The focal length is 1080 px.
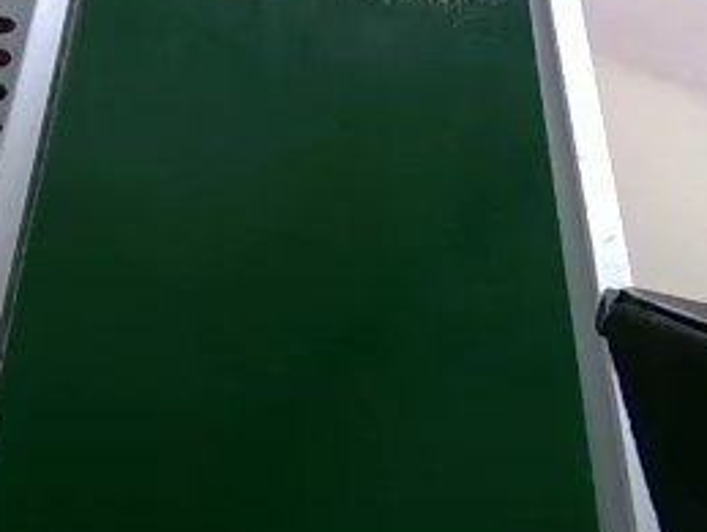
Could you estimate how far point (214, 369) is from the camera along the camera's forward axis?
123 millimetres

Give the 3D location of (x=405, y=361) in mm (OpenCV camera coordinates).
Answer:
(6, 11, 129)

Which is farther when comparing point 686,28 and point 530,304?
point 686,28

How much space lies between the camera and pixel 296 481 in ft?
0.387

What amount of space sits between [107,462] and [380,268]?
4.2cm

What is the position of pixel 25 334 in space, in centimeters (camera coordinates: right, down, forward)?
(-3.7, 0.8, 11.9)

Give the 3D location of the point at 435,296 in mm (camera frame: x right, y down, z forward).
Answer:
(9, 4, 134)

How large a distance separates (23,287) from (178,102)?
3.5 cm

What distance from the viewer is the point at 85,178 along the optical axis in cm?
13.2

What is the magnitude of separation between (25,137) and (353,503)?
2.39 inches

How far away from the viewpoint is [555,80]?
0.519ft

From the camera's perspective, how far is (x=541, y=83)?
157mm

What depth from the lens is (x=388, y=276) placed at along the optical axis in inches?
5.30

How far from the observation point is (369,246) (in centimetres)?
13.6

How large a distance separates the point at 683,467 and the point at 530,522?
2.4cm

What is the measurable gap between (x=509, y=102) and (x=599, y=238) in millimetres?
22

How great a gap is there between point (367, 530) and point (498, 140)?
59 mm

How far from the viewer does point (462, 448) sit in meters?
0.123

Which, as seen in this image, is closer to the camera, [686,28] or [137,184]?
[137,184]

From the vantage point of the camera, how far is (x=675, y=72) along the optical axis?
291mm
